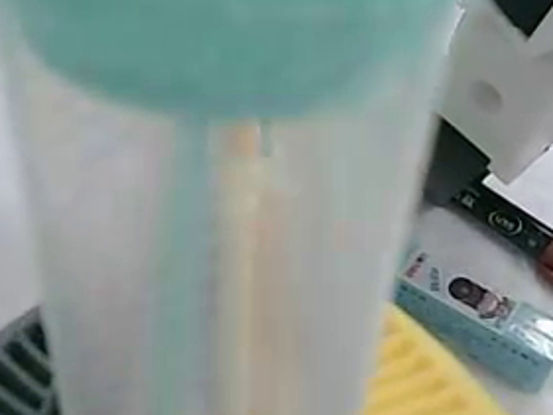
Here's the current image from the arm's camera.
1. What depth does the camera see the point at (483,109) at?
288 mm
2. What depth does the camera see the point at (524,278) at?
304 mm
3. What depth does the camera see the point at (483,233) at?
316 mm
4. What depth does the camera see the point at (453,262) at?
306 mm
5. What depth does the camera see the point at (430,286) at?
280 mm
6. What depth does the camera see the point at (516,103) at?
279 mm
